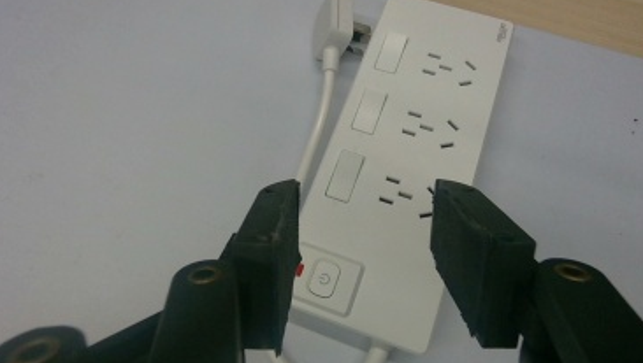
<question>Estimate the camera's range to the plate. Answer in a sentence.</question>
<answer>No plate in view, so I can't say.</answer>
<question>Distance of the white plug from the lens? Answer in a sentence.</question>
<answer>The camera is 239 millimetres from the white plug.</answer>
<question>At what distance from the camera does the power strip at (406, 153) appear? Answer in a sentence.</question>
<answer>Its depth is about 218 millimetres.</answer>
